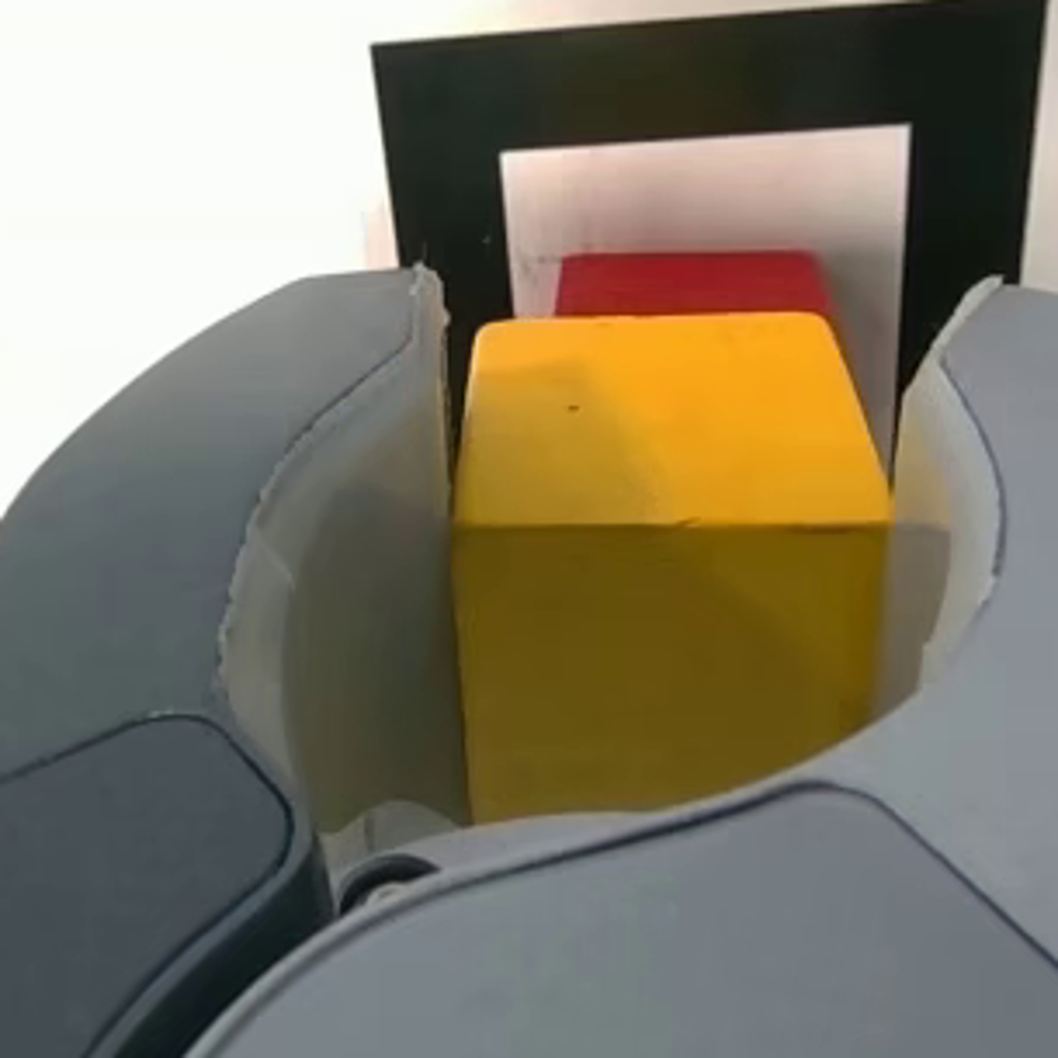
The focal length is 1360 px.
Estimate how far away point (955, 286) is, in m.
0.211
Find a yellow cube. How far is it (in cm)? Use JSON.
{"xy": [671, 563], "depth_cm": 12.1}
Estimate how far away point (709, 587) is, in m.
0.121
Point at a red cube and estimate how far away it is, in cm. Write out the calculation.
Location: (692, 282)
Opposite edges: (560, 284), (827, 284)
Apparent size = 827 - 560 = 267 px
Real size: about 4.0 cm
Depth = focal length * real size / apparent size = 1360 * 4.0 / 267 = 20.4 cm
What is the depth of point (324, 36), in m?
0.204
